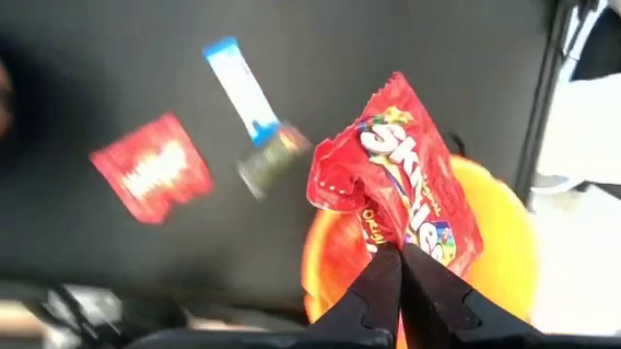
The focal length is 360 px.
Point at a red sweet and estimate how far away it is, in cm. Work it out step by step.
Position in the image: (151, 165)
Edge pixels: (117, 194), (193, 146)
Size in the image = √((193 - 117)² + (194 - 146)²) = 90 px
True size ≈ 8.0 cm
Depth = focal length · true size / size in the image = 360 · 8.0 / 90 = 32.0 cm
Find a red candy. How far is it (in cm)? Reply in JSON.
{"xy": [383, 175], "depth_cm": 10.9}
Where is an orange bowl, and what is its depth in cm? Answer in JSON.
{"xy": [501, 274], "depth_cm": 28.0}
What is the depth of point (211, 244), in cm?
34.4
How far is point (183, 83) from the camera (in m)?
0.32
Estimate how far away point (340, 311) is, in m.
0.06
